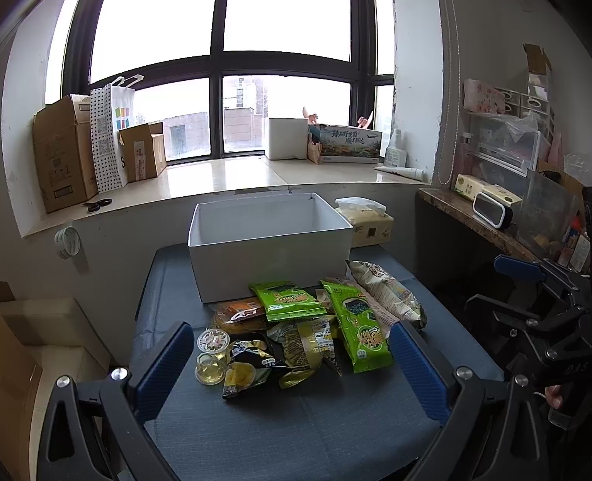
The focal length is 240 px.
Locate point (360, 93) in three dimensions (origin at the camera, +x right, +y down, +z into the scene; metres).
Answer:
(0.337, -0.772, 1.039)

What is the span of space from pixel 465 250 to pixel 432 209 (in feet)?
1.569

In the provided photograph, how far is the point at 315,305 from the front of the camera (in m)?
0.304

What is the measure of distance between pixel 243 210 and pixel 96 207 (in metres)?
0.434

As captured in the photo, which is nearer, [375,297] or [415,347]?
[415,347]

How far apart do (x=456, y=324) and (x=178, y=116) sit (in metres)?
1.237

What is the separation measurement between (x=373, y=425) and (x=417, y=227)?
777 millimetres

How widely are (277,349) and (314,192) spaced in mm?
447

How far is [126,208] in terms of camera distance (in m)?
0.491

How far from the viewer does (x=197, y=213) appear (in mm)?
488

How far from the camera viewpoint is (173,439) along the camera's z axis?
181mm

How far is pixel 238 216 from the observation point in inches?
21.87

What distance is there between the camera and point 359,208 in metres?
0.584

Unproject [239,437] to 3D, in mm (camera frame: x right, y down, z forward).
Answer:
(-67, 230, 201)

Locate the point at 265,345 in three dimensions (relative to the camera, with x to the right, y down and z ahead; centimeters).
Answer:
(-4.0, 13.8, 28.9)

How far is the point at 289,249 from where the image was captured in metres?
0.398

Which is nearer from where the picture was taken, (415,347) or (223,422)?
(415,347)

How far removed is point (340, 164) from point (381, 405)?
862 mm

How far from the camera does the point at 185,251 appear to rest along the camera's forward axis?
0.556 metres

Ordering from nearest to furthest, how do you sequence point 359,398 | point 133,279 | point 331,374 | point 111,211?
point 359,398 < point 331,374 < point 111,211 < point 133,279

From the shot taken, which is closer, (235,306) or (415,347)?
(415,347)

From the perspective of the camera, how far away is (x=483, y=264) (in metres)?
1.036

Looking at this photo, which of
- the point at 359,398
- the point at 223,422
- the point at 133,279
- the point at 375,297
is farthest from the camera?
the point at 133,279
